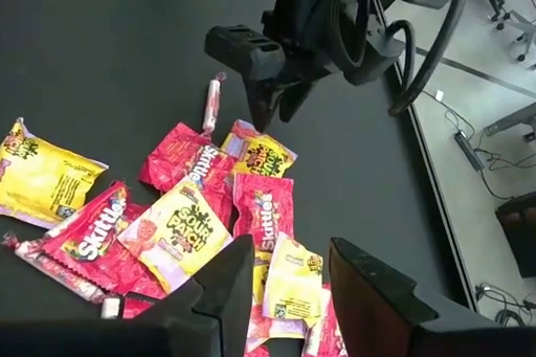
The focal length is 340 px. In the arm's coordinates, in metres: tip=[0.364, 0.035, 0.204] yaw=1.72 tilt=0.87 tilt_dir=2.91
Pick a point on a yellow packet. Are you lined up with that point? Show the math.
Yellow packet: pixel (42, 177)
Going straight down, the gripper lands at: (172, 307)
Gap right in the picture ≈ -0.114 m
Gap up in the picture ≈ 0.089 m
Picture right, in the arm's axes = (cos(yaw), sin(yaw)) = (cos(1.72), sin(1.72)) = (-0.149, 0.989)
Picture up, in the arm's axes = (-sin(yaw), cos(yaw)) = (-0.989, -0.149)
Move = gap right × picture right + gap up × picture up = -0.114 × (-0.149, 0.989) + 0.089 × (-0.989, -0.149) = (-0.071, -0.126) m
Goal = tip + move = (0.364, 0.035) + (-0.071, -0.126) = (0.293, -0.091) m
Distance to move = √((-0.071)² + (-0.126)²) = 0.145 m
Lined up (within 0.02 m)? 0.145 ≥ 0.02, so no
